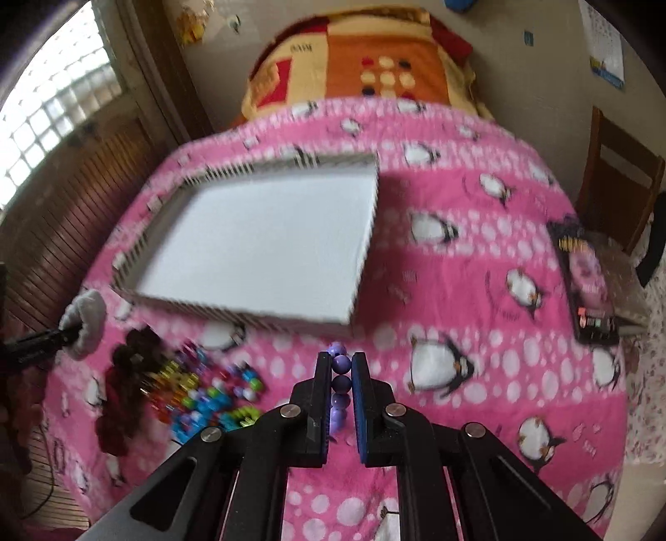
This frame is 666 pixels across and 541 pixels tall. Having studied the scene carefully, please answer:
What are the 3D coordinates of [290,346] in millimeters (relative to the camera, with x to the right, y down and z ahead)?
(-37, 43, 207)

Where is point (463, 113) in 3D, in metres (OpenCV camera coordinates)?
(0.230, -0.327, 0.333)

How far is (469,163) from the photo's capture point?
278mm

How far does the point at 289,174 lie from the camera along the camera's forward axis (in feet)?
1.069

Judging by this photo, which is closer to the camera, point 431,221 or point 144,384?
point 144,384

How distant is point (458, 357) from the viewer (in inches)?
7.03

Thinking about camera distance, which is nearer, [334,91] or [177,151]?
[334,91]

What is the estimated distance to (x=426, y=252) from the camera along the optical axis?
23.4 centimetres

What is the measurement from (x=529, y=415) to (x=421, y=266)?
6.47 inches

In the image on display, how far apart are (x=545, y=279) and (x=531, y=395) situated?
0.121m

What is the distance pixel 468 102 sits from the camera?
0.353 metres

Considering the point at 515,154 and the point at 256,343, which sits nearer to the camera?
the point at 256,343

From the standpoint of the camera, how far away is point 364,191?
0.958 feet

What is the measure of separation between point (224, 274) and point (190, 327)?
6.8 centimetres

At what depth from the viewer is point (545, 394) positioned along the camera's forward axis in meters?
0.145

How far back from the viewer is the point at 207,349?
0.712ft

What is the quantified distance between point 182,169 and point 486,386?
2.035 feet
